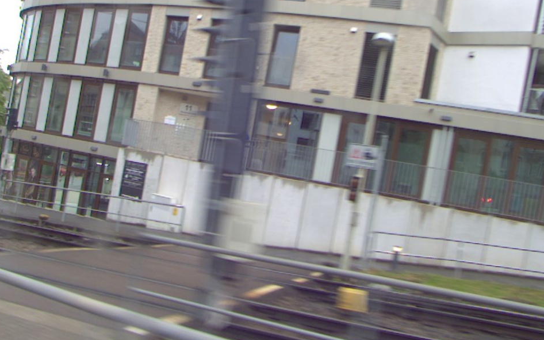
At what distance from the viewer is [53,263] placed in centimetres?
873

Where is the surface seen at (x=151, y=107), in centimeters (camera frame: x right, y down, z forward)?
(-451, -224, 2088)

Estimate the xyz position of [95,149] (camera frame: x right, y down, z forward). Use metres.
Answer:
(-6.86, -0.74, 21.53)

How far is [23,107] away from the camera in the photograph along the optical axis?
80.5ft

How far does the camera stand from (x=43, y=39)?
24.2m

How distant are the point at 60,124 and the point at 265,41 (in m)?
20.0

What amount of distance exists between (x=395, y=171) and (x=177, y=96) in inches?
331

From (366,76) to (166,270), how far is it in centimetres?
1130

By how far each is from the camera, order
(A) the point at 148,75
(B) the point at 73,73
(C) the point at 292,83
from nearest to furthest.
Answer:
(C) the point at 292,83
(A) the point at 148,75
(B) the point at 73,73

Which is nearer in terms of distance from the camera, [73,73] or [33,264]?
[33,264]

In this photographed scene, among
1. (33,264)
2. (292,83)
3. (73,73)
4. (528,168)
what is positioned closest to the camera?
(33,264)

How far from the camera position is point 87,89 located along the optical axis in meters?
24.2

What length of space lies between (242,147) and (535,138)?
15.0 metres

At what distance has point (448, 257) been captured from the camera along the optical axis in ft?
51.8

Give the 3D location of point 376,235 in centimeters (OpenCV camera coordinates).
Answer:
(250, 152, 1401)

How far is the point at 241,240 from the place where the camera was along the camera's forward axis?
186 inches

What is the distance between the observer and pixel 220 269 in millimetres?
4871

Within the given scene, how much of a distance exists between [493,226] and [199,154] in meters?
10.5

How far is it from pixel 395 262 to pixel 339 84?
7.18 metres

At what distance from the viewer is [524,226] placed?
1548 cm

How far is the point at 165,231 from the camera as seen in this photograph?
17.7m

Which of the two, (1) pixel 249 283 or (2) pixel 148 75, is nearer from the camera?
(1) pixel 249 283

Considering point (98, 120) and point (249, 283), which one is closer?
point (249, 283)
